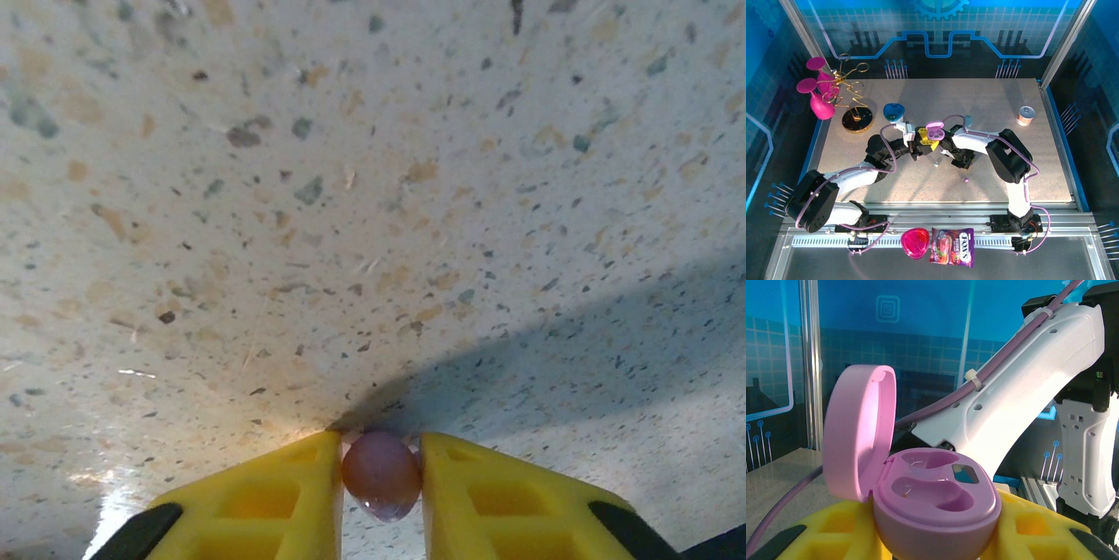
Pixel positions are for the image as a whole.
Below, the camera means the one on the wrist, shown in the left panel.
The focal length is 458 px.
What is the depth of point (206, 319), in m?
0.062
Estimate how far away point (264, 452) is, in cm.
8.9
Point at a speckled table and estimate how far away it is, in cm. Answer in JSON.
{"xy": [350, 176], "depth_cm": 5.3}
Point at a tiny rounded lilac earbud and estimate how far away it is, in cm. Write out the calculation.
Pixel: (382, 477)
Endpoints: (380, 431), (380, 520)
Size in the image = 520 - 431 = 89 px
Physical size ≈ 1.7 cm
Distance from the camera = focal length · physical size / size in the image = 458 · 1.7 / 89 = 8.7 cm
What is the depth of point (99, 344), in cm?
6.0
